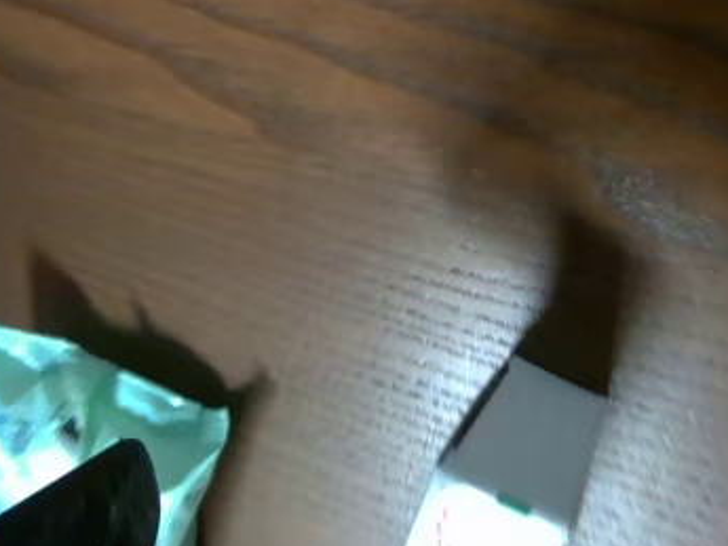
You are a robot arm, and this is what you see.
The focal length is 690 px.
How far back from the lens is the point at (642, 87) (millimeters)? 126
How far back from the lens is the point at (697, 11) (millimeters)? 119
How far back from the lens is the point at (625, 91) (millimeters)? 128
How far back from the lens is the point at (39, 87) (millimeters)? 193
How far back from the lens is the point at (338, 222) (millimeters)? 162
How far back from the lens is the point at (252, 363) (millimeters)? 183
